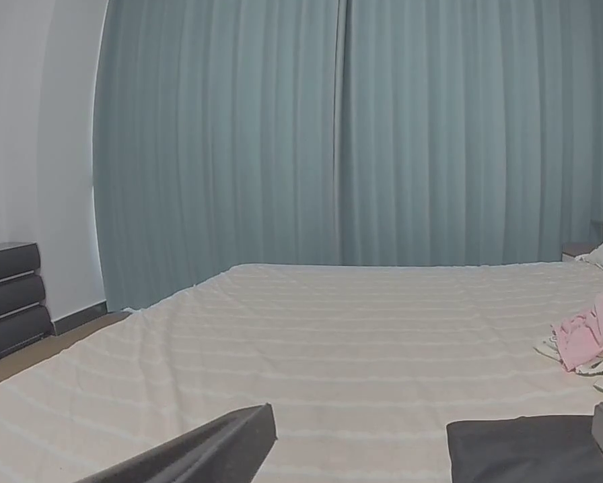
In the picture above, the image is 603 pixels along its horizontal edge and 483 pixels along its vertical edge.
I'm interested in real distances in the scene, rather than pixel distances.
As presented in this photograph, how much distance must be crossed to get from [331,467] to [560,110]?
2.00 metres

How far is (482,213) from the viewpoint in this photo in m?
1.70

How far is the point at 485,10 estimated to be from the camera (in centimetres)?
152.9

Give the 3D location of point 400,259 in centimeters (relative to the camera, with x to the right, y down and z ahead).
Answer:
(53.5, 10.1, 186.8)

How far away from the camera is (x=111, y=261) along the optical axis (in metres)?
2.45

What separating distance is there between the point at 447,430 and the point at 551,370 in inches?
11.17

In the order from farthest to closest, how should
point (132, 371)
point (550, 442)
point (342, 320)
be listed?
point (342, 320) > point (132, 371) > point (550, 442)

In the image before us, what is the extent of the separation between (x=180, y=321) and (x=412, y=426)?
2.401ft

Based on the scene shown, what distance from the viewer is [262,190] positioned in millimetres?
2055

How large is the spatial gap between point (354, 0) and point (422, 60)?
1.777 ft

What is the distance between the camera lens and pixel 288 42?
1.89 meters

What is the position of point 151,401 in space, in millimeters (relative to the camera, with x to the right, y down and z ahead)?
(-273, 267, 592)

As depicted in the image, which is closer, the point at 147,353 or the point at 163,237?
the point at 147,353

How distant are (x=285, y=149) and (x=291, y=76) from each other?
0.41 m

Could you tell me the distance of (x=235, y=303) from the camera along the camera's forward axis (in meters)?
1.15

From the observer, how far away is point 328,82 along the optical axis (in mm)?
1849

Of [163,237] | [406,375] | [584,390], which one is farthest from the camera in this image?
[163,237]

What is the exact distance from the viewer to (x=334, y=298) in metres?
1.12

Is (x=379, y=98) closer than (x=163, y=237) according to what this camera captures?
Yes

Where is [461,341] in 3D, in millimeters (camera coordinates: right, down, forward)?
(344, 230, 705)

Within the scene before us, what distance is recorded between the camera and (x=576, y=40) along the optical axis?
4.507 feet

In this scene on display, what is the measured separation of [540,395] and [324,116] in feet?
5.69

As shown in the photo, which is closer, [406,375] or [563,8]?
[406,375]
